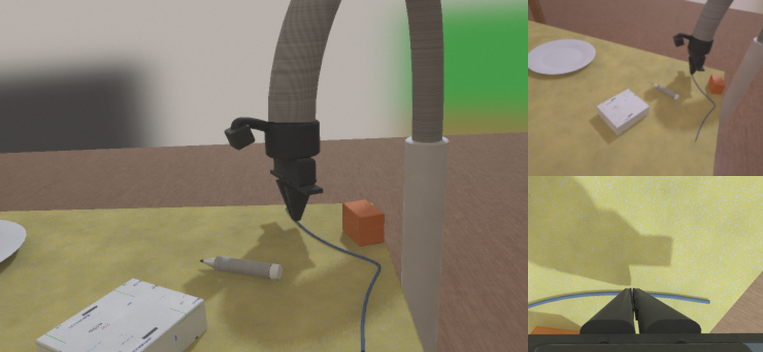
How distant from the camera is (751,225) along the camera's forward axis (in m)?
0.134

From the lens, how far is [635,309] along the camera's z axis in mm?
107

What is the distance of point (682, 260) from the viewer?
139mm

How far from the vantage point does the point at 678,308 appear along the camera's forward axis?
0.154 metres

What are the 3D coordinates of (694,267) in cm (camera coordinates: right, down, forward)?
(3.9, 0.3, 14.2)

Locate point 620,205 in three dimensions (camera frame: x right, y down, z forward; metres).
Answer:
(-0.019, -0.043, 0.119)

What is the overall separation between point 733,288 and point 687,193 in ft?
0.294

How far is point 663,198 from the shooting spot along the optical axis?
0.396 ft

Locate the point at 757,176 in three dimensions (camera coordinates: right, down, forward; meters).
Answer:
(0.074, -0.059, 0.123)

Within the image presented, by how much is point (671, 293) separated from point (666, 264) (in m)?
0.028

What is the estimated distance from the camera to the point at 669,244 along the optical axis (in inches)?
5.23

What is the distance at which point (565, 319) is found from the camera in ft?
0.486

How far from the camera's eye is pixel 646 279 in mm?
142

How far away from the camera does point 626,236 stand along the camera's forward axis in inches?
5.01

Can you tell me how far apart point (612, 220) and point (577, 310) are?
8.9 cm
